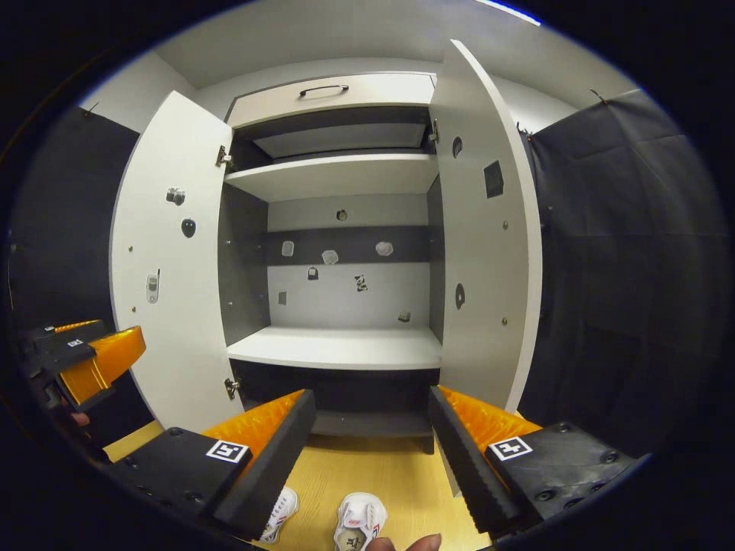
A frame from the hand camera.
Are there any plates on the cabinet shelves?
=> No, there are no plates on the shelves.
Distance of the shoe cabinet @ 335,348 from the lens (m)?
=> 0.526 meters
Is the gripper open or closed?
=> Open
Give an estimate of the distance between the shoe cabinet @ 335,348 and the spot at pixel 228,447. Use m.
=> 0.477 meters
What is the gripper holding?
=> Nothing
